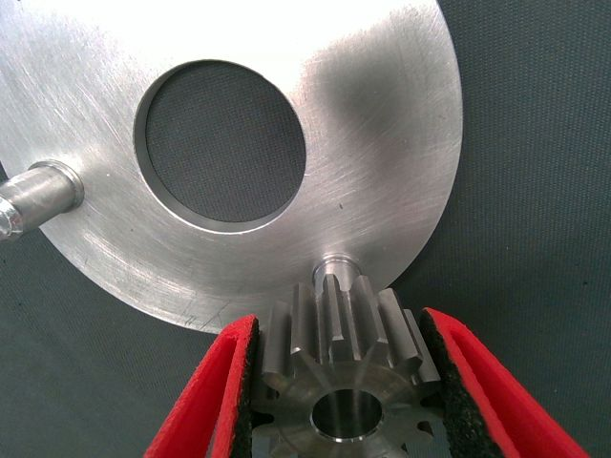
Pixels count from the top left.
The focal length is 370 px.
From where the picture was taken, the shiny silver disc at pixel (382, 143) is about 10.3 centimeters away.
The camera is separated from pixel (483, 274) by 12.7 centimeters.
The estimated distance from the shiny silver disc at pixel (382, 143) to pixel (456, 197) is 3.3 centimeters.
